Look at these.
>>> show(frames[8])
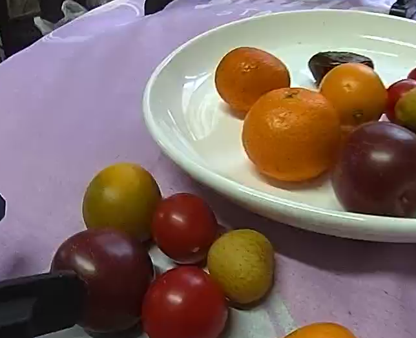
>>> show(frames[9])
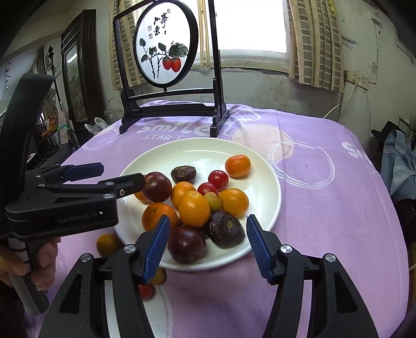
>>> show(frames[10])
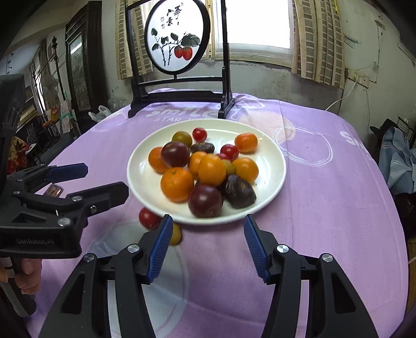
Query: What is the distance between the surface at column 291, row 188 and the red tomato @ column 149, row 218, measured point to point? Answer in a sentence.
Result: Measured point to point, the surface at column 291, row 188 and the red tomato @ column 149, row 218 are 20.6 cm apart.
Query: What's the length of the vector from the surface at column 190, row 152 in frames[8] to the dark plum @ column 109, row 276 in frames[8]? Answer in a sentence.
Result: The distance of the surface at column 190, row 152 in frames[8] from the dark plum @ column 109, row 276 in frames[8] is about 8.4 cm.
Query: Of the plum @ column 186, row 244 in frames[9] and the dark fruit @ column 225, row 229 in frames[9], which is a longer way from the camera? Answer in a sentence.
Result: Looking at the plum @ column 186, row 244 in frames[9] and the dark fruit @ column 225, row 229 in frames[9], the one further back is the dark fruit.
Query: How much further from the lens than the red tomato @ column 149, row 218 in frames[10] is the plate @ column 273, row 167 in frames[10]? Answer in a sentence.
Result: Subtracting the depth of the red tomato @ column 149, row 218 in frames[10] from that of the plate @ column 273, row 167 in frames[10] gives 6.5 cm.
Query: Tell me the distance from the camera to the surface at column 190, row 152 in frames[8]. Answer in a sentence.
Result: The surface at column 190, row 152 in frames[8] is at a depth of 19.8 cm.
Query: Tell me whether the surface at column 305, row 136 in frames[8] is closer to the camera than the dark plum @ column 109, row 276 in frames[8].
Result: nope
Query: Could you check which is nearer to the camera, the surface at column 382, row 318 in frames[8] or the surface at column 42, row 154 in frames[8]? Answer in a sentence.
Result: Of the surface at column 382, row 318 in frames[8] and the surface at column 42, row 154 in frames[8], the camera is closer to the surface at column 382, row 318 in frames[8].
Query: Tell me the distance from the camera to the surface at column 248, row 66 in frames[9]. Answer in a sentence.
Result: The range from the camera to the surface at column 248, row 66 in frames[9] is 78.4 cm.
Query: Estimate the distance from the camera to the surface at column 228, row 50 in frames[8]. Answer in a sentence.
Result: Seen from the camera, the surface at column 228, row 50 in frames[8] lies at a depth of 29.0 cm.
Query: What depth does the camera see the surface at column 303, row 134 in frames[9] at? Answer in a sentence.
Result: The estimated depth of the surface at column 303, row 134 in frames[9] from the camera is 35.0 cm.
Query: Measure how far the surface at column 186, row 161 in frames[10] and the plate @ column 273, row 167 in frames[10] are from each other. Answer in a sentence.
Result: The surface at column 186, row 161 in frames[10] and the plate @ column 273, row 167 in frames[10] sit about 13.7 cm from each other.
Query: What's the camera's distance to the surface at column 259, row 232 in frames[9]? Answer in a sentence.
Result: Seen from the camera, the surface at column 259, row 232 in frames[9] lies at a depth of 9.4 cm.
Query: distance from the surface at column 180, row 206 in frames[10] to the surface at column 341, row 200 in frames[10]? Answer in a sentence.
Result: Going straight from the surface at column 180, row 206 in frames[10] to the surface at column 341, row 200 in frames[10] covers 25.0 cm.
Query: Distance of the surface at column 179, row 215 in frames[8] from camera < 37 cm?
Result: yep
